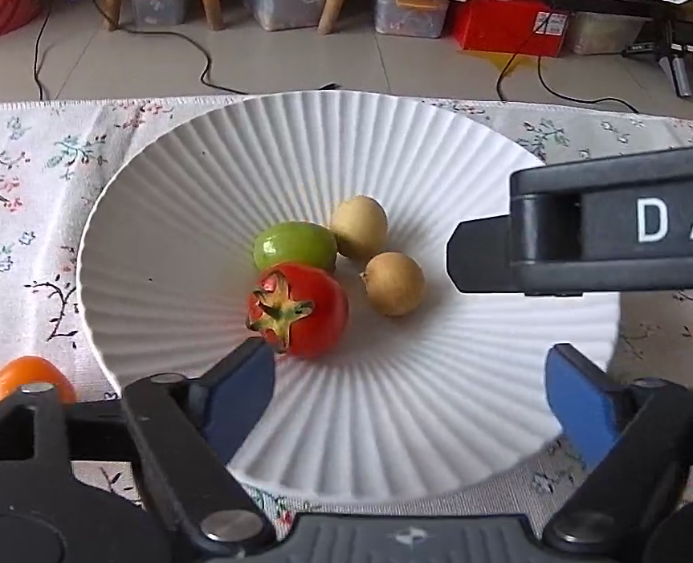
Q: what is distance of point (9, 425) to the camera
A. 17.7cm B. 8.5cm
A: B. 8.5cm
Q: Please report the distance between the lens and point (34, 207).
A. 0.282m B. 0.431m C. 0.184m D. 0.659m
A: A. 0.282m
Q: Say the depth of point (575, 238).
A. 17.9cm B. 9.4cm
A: B. 9.4cm
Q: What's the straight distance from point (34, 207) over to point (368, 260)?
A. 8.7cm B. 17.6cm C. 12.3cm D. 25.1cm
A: B. 17.6cm
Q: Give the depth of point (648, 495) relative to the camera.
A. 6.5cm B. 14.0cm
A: A. 6.5cm
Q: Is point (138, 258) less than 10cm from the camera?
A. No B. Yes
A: A. No
